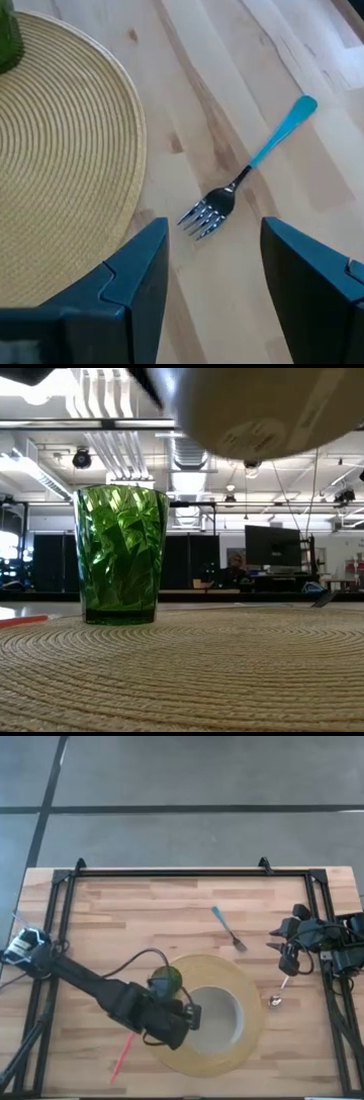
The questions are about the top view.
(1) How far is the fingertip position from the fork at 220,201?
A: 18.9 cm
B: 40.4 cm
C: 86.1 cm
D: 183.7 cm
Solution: A
